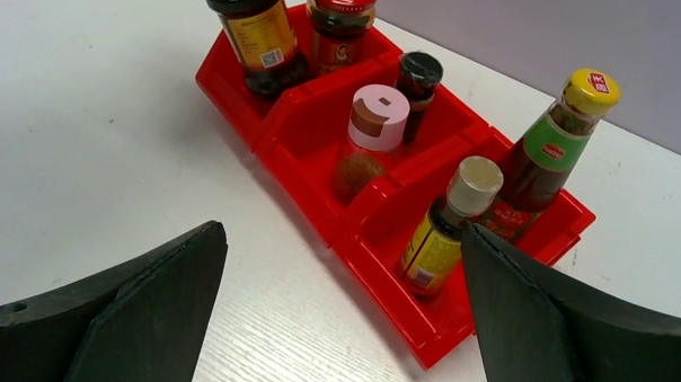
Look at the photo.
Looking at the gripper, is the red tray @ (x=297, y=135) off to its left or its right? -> left
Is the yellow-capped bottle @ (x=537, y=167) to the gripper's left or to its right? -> right
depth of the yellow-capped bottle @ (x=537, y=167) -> approx. 12.4 inches
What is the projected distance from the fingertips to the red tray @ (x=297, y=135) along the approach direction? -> approx. 8.5 inches
